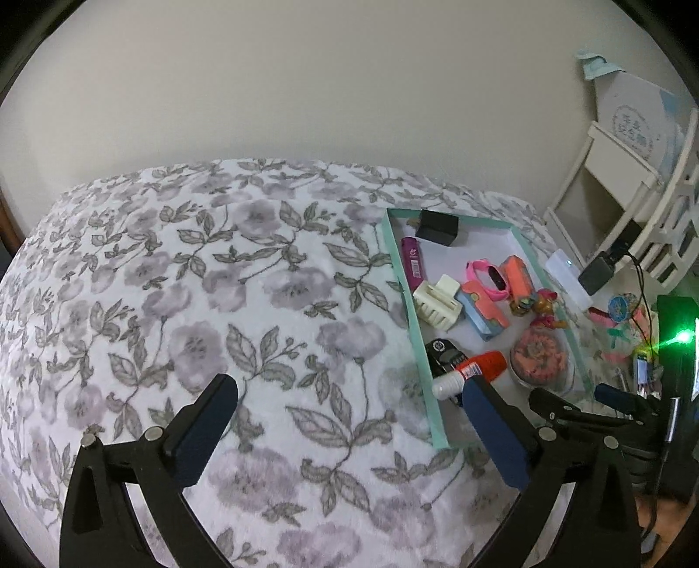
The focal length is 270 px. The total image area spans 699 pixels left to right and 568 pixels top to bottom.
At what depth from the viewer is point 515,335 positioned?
276mm

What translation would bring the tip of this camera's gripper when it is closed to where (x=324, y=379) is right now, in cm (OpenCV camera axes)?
(-2.1, 3.5, 10.0)

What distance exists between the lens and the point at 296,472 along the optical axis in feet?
0.59

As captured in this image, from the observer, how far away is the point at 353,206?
0.37 metres

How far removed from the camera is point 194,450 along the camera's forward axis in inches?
2.58

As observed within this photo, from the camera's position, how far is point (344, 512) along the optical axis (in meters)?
0.16

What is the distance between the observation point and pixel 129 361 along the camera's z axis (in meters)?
0.20

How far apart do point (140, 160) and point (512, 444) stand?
0.72 metres

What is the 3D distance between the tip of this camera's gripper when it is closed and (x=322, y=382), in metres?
0.11

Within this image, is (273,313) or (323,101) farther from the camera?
(323,101)

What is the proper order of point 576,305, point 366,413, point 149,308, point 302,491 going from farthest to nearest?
point 576,305 > point 149,308 > point 366,413 > point 302,491

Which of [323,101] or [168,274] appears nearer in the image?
[168,274]

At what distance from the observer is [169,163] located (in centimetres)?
43.1

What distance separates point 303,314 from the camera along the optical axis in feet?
0.87

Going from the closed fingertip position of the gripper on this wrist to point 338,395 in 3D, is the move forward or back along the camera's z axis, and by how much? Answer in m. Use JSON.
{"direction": "forward", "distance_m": 0.093}

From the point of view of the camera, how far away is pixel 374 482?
182 millimetres

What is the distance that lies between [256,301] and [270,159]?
0.32 metres

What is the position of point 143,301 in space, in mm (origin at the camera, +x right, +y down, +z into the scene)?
(-237, 1, 246)

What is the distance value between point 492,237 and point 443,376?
28.7cm

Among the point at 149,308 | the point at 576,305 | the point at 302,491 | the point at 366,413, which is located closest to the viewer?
the point at 302,491

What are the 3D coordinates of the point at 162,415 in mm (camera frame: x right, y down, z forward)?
(-169, 105, 185)

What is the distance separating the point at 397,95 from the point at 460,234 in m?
0.27

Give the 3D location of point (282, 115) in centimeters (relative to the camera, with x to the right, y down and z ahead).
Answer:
(-11.8, -33.1, 38.6)

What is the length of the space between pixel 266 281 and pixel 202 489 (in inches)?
8.66

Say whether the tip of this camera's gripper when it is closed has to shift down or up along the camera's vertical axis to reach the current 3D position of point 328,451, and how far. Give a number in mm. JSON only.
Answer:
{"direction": "down", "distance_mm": 88}

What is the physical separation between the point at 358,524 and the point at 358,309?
8.07 inches

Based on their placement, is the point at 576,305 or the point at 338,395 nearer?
the point at 338,395
